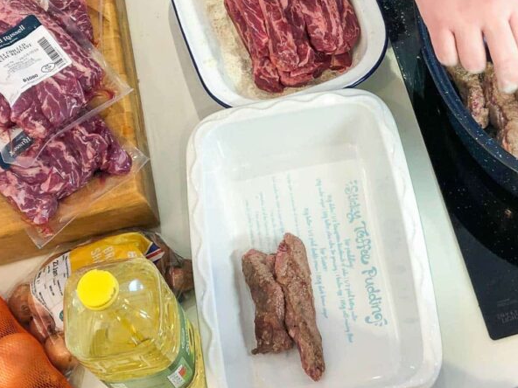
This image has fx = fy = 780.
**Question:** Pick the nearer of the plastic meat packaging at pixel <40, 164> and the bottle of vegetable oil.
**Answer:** bottle of vegetable oil

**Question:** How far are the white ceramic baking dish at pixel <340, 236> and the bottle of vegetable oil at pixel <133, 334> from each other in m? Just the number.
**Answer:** 0.266

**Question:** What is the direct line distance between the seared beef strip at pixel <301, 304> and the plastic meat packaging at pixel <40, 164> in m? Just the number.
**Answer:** 0.304

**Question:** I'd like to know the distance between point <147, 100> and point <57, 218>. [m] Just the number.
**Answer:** 0.189

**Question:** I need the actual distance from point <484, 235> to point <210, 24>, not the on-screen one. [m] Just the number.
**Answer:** 0.396

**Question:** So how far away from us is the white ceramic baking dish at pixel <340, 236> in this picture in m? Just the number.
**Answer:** 0.839

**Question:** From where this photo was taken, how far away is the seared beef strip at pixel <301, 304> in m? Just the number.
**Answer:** 0.779

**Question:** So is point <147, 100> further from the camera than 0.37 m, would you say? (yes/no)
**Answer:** yes

